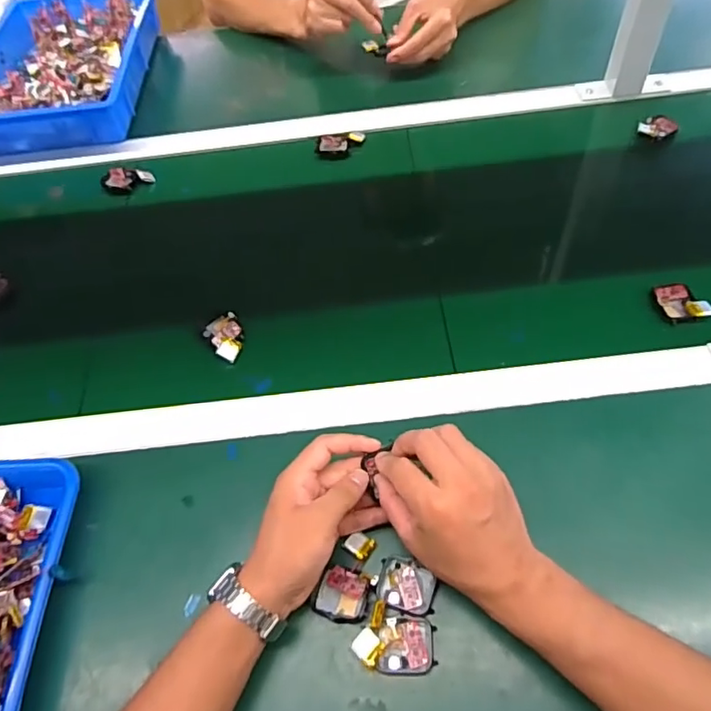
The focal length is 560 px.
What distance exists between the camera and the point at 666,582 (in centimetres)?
41.3

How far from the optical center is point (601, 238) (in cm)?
84.5

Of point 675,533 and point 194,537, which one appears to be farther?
point 194,537

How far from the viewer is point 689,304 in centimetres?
52.9

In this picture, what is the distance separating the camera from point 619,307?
1.829ft

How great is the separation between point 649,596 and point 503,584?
139 millimetres

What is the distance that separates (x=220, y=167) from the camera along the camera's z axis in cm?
74.4

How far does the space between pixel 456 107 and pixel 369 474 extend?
1.798 feet

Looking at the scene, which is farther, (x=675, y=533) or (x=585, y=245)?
(x=585, y=245)

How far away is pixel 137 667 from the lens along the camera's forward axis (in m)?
0.427

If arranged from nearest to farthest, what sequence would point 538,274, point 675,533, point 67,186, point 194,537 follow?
point 675,533 < point 194,537 < point 67,186 < point 538,274

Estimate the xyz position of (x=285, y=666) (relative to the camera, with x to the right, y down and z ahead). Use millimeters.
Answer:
(-51, 228, 406)

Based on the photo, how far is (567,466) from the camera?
466mm

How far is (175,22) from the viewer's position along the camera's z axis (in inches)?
83.40

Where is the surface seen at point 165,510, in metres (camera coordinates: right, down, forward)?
(-0.164, 0.134, 0.484)

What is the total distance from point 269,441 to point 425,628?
0.693 feet

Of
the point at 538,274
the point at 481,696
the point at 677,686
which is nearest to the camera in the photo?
the point at 677,686

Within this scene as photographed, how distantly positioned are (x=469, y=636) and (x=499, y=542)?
0.097m

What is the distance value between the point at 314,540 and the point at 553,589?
165mm

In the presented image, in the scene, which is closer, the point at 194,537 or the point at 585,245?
the point at 194,537

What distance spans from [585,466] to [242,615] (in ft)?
0.973

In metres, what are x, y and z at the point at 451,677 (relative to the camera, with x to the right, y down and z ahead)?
(0.069, 0.231, 0.391)

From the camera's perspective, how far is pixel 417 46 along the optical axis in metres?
0.766
